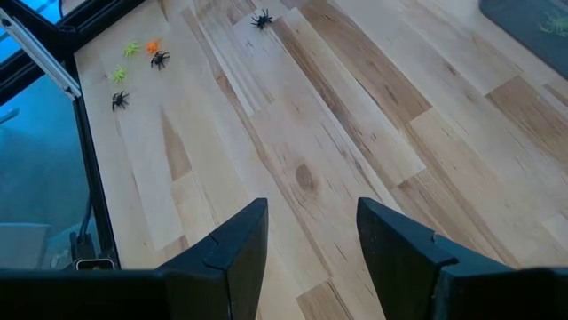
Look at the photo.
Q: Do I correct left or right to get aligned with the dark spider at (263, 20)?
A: left
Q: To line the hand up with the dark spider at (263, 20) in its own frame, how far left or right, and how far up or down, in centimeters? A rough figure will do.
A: left 5, up 10
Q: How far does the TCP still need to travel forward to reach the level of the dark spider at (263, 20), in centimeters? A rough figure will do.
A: 36
